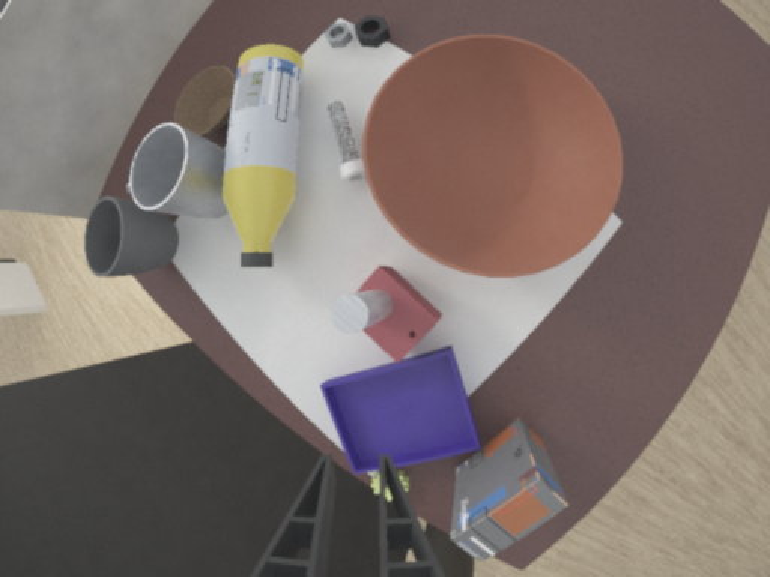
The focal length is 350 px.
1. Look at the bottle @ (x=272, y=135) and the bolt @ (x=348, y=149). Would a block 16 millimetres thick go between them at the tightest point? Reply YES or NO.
YES
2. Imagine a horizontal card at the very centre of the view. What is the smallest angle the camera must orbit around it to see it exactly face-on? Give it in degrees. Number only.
13
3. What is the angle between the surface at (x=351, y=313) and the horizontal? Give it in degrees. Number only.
0
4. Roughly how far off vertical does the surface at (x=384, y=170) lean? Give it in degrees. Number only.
26
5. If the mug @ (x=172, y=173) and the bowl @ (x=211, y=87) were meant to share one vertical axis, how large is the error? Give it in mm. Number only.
91
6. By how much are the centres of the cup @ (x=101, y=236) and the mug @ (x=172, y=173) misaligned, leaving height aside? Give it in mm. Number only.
105
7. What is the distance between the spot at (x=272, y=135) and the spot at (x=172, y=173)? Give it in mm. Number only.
145
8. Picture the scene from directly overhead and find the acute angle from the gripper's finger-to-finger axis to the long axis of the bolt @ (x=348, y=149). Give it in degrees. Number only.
75
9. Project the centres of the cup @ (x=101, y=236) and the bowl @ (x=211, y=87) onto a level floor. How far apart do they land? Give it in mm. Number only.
173
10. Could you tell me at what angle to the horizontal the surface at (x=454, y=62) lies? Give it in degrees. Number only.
64
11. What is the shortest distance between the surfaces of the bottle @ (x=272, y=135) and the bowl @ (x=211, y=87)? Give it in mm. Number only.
5
